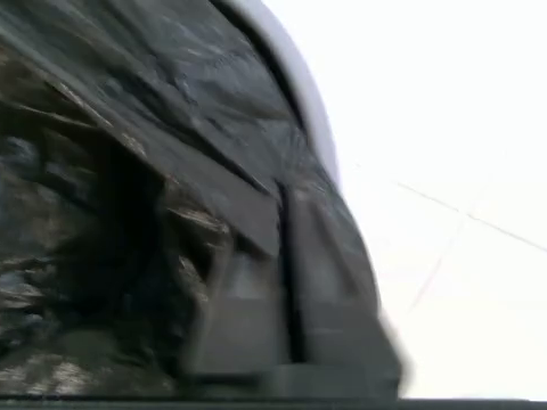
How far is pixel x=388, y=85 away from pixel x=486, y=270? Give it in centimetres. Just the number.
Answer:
20.5
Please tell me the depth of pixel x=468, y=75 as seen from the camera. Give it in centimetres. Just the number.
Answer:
36.5
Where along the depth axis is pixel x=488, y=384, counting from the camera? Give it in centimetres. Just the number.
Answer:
36.4
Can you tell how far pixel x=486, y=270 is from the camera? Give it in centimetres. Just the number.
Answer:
36.2
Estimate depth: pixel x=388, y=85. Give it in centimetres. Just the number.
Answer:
39.0
